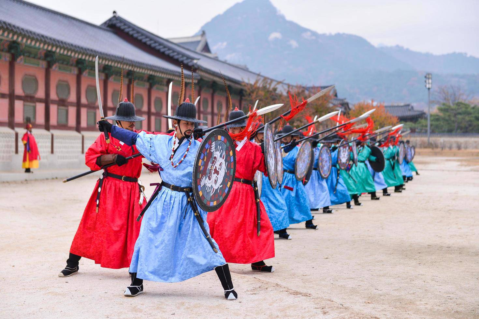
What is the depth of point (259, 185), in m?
5.438
